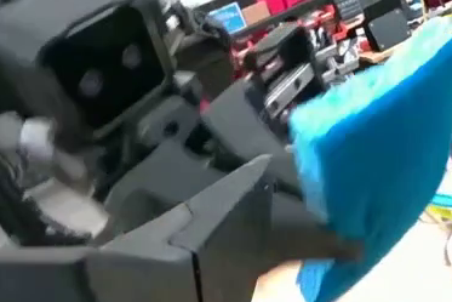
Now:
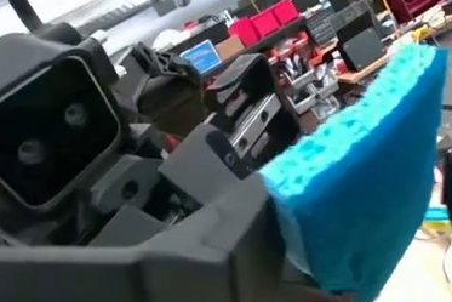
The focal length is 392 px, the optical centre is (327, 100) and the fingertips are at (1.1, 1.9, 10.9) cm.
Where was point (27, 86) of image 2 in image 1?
[95, 23]
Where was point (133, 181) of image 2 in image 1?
[174, 122]
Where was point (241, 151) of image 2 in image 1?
[273, 112]
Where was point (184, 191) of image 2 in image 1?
[219, 137]
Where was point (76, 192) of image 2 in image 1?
[124, 125]
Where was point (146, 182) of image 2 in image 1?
[185, 125]
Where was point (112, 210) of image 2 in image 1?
[153, 145]
